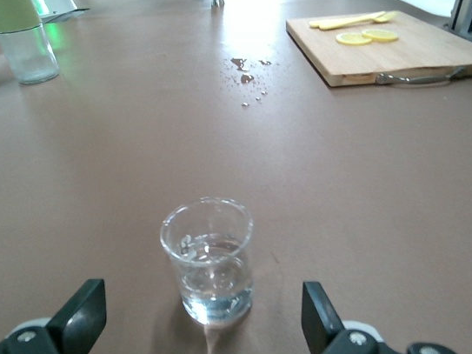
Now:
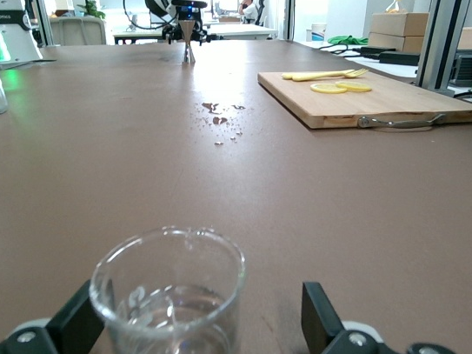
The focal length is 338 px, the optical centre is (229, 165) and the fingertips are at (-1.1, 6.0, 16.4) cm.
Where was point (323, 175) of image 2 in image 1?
[334, 136]
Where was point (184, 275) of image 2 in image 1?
[215, 227]
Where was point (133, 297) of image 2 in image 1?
[184, 241]
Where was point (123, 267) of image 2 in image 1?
[177, 223]
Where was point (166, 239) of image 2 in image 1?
[203, 205]
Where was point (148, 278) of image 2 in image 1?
[192, 229]
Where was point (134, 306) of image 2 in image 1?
[184, 246]
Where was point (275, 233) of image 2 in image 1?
[286, 190]
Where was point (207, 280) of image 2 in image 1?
[230, 231]
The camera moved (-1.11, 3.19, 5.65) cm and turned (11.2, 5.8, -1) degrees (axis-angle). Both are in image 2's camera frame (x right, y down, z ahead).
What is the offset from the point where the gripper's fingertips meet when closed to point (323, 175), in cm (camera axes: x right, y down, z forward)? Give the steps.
Same point in image 1: (334, 136)
Lens distortion: small
Corrected for the turn = (334, 136) rotated by (-11.2, -5.8, 1) degrees = (298, 204)
Disparity in y = 204 − 175 = 29 px
Pixels from centre = 204 − 165 = 39 px
Depth = (focal length × move down − pixels from centre × move ahead) ÷ disparity = (338 × 3.19 − 39 × 5.65) ÷ 29 = (1078.22 − 220.35) ÷ 29 = 857.87 ÷ 29 = 29.6 cm
Right of the camera ≈ 8.4 cm
Down from the camera ≈ 0.8 cm
From the fingertips = (right, down, depth) − fingertips = (8.4, 0.8, 29.6) − (-1.1, 6.0, 16.4) = (9.5, -5.2, 13.2) cm
If I closed now, would that point be between the fingertips? no
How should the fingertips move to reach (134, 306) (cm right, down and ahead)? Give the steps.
Same point in image 1: (184, 246)
Lens distortion: small, but there's too little parallax to triangulate reliably
Estimated depth ≈ 16.0 cm
Right of the camera = (x − centre x) × depth ÷ focal length = (134 − 229) × 16.0 ÷ 338 = -4.5 cm
Down from the camera = (y − centre y) × depth ÷ focal length = (306 − 165) × 16.0 ÷ 338 = 6.7 cm
From the fingertips = (right, down, depth) − fingertips = (-4.5, 6.7, 16.0) − (-1.1, 6.0, 16.4) = (-3.4, 0.7, -0.4) cm
If I closed now, would that point be between the fingertips? maybe
